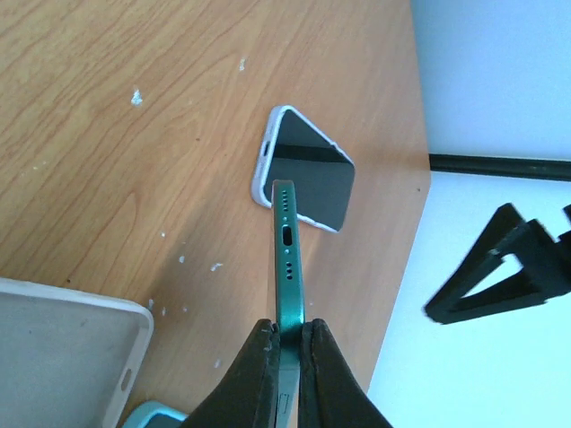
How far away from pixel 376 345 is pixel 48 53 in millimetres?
612

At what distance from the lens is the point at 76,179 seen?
0.149 meters

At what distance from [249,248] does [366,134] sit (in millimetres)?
233

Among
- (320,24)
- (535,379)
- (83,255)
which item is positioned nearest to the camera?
(83,255)

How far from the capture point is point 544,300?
199mm

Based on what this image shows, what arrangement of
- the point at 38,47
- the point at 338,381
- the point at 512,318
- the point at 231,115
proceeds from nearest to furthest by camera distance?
1. the point at 338,381
2. the point at 38,47
3. the point at 231,115
4. the point at 512,318

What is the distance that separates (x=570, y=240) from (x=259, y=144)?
0.190 meters

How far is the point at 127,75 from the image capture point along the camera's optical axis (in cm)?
16.0

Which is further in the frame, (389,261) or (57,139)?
(389,261)

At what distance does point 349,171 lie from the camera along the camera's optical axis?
0.357 metres

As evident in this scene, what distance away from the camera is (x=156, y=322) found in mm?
198

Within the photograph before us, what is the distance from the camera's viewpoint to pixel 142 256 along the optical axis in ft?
0.598

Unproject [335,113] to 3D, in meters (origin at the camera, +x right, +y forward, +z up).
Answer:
(0.048, 0.341, 0.098)

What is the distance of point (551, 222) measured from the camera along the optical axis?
2.137 feet

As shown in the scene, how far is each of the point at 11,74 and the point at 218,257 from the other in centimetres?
14.5

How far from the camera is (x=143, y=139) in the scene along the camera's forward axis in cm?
17.2

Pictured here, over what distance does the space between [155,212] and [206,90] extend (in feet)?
0.249

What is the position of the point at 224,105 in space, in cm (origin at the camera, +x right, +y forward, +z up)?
(-3.7, 21.5, 6.7)

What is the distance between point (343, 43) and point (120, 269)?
283 mm

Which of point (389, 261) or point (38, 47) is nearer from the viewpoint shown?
point (38, 47)

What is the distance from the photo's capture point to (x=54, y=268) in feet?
0.482

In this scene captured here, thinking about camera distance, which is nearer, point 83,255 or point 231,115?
point 83,255

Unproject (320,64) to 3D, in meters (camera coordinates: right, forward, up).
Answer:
(0.031, 0.303, 0.130)
